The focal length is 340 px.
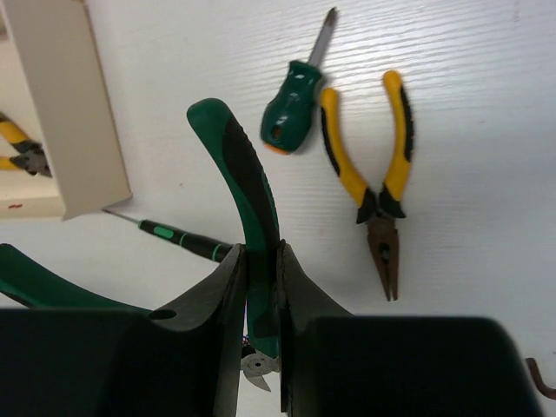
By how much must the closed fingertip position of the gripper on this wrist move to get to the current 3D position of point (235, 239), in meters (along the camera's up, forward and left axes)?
(-0.006, 0.149, 0.031)

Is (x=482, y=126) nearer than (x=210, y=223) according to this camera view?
Yes

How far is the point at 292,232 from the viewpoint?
0.914ft

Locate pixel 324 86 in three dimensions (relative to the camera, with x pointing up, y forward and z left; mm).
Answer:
(89, 239, -32)

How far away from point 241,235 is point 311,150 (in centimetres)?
9.6

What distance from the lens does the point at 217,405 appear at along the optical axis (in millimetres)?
76

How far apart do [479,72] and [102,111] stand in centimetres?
28.8

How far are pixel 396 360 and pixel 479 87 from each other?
23.1 cm

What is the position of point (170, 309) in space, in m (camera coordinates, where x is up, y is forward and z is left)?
(-0.022, 0.077, 0.024)

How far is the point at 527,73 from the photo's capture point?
0.200 m

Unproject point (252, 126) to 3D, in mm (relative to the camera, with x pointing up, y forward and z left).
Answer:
(68, 264, 20)

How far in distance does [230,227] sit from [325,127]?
0.120m

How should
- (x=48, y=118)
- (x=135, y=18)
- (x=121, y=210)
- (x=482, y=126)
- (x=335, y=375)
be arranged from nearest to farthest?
(x=335, y=375), (x=482, y=126), (x=48, y=118), (x=135, y=18), (x=121, y=210)

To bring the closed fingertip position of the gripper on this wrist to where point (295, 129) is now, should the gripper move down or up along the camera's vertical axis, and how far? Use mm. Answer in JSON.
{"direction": "up", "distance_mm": 73}

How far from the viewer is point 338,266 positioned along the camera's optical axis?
10.78 inches

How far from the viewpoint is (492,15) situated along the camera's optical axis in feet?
0.650

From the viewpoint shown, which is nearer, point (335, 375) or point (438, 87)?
point (335, 375)

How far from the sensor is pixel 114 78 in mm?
293

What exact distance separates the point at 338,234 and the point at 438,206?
0.074 meters

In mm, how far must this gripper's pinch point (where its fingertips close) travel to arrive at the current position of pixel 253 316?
30

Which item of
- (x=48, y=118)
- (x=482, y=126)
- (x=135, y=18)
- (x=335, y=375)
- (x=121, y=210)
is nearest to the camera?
(x=335, y=375)

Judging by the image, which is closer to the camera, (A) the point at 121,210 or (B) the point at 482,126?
(B) the point at 482,126

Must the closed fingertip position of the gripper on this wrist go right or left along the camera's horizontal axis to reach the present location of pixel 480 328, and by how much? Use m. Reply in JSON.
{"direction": "right", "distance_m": 0.026}

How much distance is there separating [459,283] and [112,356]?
263 mm

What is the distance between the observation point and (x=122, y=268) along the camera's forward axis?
13.89 inches

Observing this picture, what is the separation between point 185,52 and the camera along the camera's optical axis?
26.5 cm

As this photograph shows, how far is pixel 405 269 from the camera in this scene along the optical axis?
257 mm
